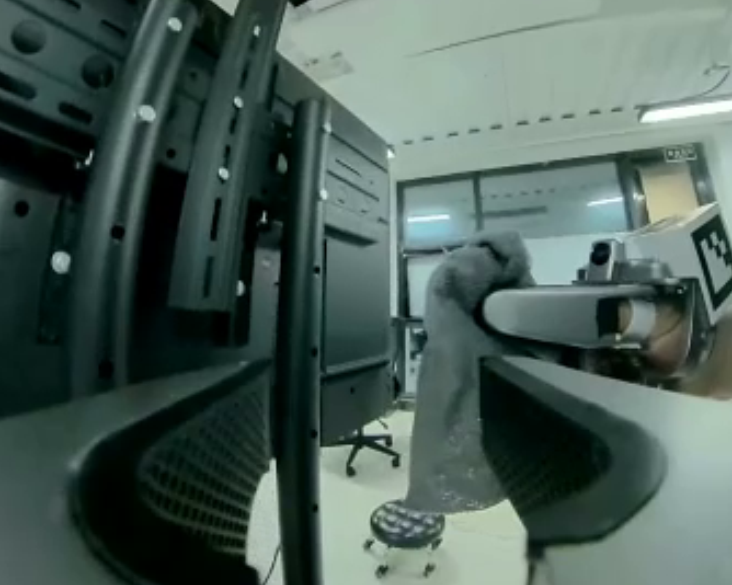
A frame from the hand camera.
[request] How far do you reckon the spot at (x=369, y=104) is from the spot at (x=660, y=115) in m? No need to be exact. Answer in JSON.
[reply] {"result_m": 2.5}
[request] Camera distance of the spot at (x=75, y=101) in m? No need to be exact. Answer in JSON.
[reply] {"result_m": 0.2}
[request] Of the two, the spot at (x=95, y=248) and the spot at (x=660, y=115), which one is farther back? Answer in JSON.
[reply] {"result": "spot at (x=660, y=115)"}
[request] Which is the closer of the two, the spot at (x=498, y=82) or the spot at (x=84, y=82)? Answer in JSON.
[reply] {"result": "spot at (x=84, y=82)"}
